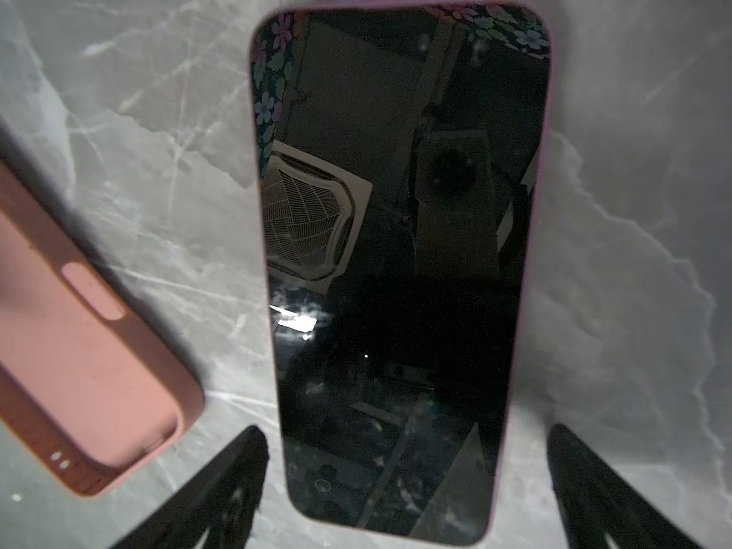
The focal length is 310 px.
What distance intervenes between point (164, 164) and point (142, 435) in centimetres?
9.9

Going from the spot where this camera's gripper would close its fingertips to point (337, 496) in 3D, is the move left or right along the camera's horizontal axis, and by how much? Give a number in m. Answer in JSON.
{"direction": "left", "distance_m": 0.020}

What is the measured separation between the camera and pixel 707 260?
6.9cm

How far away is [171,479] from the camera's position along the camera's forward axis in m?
0.14

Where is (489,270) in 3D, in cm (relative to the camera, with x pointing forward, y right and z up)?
(7.8, 3.3, 0.1)

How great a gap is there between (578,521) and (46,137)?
189 millimetres

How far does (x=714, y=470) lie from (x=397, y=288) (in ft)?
0.36

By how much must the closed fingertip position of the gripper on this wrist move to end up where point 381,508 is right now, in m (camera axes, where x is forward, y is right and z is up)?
(0.012, -0.005, -0.027)

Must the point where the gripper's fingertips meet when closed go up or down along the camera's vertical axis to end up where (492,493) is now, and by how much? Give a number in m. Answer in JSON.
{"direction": "down", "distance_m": 0.018}

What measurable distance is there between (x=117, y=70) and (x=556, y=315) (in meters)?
0.14

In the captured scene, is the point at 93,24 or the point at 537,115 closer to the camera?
the point at 537,115

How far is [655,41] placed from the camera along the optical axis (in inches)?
2.40

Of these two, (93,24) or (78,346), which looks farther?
(78,346)

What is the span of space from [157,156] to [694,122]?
0.472ft

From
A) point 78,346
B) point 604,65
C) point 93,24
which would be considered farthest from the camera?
point 78,346

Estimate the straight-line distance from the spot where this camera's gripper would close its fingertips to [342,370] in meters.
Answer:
0.03

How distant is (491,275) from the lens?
0.256ft

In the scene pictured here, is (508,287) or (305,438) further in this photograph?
(305,438)

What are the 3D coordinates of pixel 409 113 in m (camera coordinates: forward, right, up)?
(0.074, 0.011, 0.037)

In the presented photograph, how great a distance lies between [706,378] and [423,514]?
9.4 cm

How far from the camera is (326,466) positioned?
0.11m

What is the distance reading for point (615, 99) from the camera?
66 millimetres

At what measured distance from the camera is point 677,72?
6.1cm

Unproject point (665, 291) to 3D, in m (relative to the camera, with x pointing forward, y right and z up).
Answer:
(0.073, 0.080, -0.004)

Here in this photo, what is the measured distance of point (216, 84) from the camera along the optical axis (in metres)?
0.09

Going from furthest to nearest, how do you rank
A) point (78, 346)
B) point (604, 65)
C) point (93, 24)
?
point (78, 346) > point (93, 24) > point (604, 65)

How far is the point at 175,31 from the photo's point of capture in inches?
3.48
